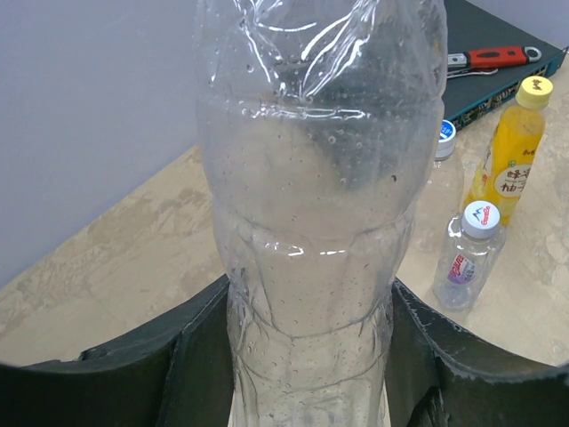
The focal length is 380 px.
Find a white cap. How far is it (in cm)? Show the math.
Location: (480, 213)
Edge pixels: (481, 201), (481, 238)
Apparent span = 238 - 201 = 37 px
Real span ≈ 3.5 cm
Depth = focal length × real span / apparent span = 380 × 3.5 / 37 = 35.9 cm
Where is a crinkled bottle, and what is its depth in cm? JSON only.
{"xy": [320, 71], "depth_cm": 7.1}
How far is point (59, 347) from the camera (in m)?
0.52
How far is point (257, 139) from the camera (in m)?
0.08
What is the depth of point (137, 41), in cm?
55.7
